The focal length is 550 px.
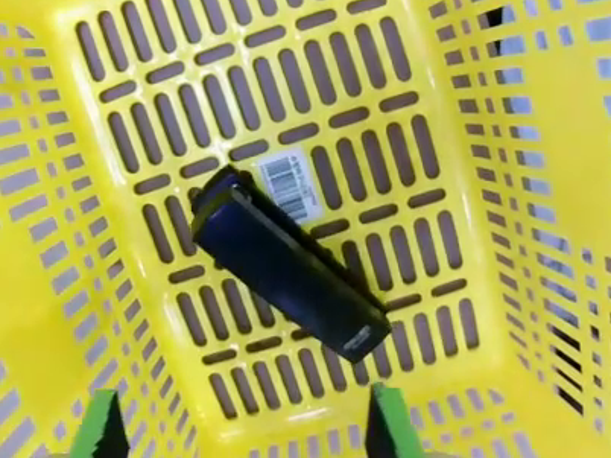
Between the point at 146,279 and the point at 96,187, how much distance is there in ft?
0.193

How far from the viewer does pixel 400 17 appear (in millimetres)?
271

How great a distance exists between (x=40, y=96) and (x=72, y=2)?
0.057 metres

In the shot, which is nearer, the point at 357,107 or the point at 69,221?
the point at 69,221

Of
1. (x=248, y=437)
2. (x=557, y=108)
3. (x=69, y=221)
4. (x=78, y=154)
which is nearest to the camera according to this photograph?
(x=557, y=108)

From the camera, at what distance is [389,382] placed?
1.046 ft

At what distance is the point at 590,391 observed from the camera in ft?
0.722

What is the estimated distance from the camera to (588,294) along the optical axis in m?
0.205

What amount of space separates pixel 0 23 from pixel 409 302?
0.260 meters

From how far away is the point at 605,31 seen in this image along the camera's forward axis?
14.5 cm

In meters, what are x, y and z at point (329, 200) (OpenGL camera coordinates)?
(0.013, 0.015, -0.293)

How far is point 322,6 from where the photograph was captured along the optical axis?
10.59 inches

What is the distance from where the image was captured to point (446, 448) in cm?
26.9

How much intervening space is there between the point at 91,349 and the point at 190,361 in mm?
91

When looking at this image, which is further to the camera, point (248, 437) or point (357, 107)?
point (248, 437)

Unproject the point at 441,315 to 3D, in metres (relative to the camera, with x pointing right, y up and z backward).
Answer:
(0.079, -0.049, -0.312)

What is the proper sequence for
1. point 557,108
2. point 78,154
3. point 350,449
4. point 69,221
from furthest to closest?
point 350,449 > point 78,154 > point 69,221 > point 557,108

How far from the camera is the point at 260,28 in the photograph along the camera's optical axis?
0.270 meters

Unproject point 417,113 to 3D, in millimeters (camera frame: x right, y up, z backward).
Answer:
(59, 60, -284)

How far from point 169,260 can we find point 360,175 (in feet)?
0.373

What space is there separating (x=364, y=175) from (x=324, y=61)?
63mm

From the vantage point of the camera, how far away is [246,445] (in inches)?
12.56

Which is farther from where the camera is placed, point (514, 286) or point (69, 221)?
point (514, 286)
